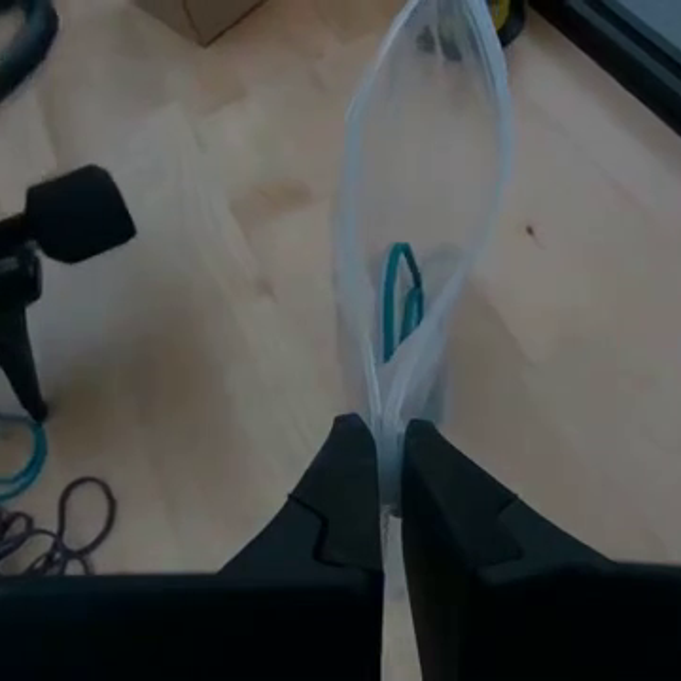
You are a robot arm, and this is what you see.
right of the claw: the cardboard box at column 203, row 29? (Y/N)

N.

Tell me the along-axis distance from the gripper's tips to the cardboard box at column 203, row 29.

0.35 metres.

